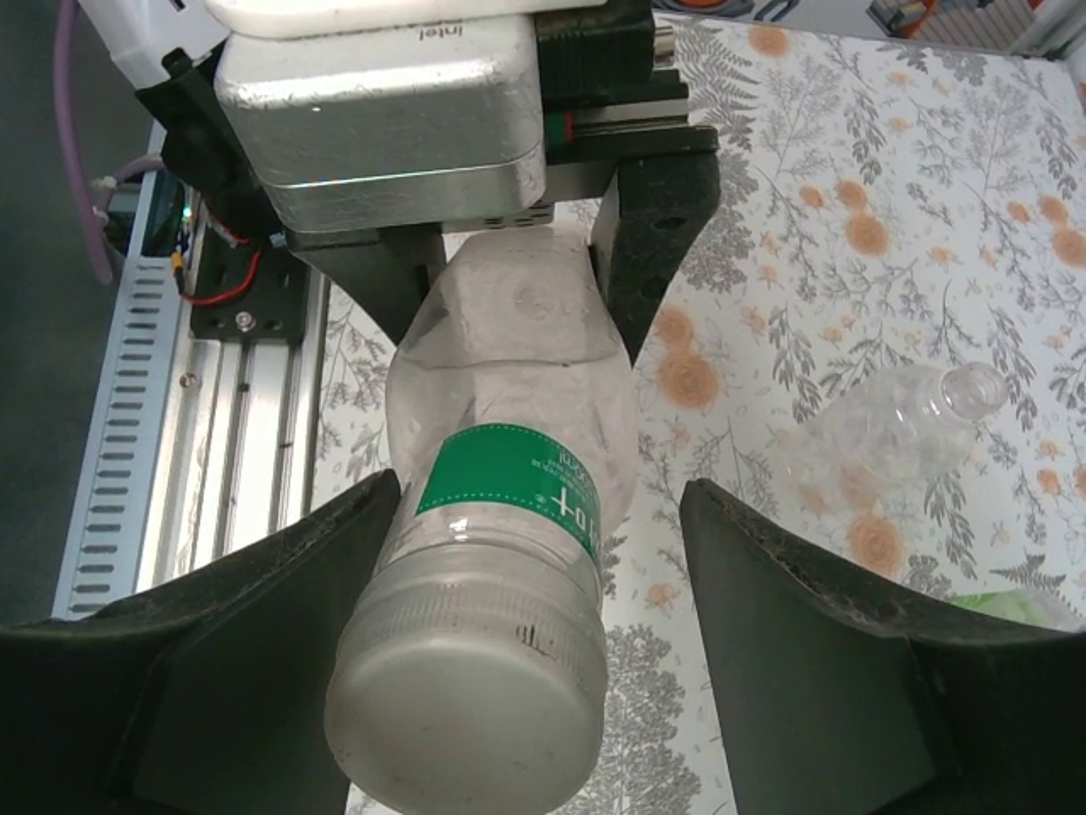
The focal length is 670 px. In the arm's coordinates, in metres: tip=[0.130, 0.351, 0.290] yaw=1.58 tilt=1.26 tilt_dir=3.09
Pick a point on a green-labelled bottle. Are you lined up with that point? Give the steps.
Green-labelled bottle: at (509, 365)
Going straight down, the gripper lands at: (538, 490)
Offset right in the picture ≈ -0.009 m
Offset up in the picture ≈ 0.024 m
Picture right, in the arm's axes = (cos(yaw), sin(yaw)) = (cos(1.58), sin(1.58)) = (-0.009, 1.000)
Picture up, in the arm's axes = (-sin(yaw), cos(yaw)) = (-1.000, -0.009)
Move = offset right × picture right + offset up × picture up = -0.009 × (-0.009, 1.000) + 0.024 × (-1.000, -0.009) = (-0.024, -0.009) m
New position = tip + move = (0.130, 0.351) + (-0.024, -0.009) = (0.106, 0.342) m
Length of the move = √((-0.024)² + (-0.009)²) = 0.026 m
Lined up (within 0.02 m)? 0.026 ≥ 0.02, so no
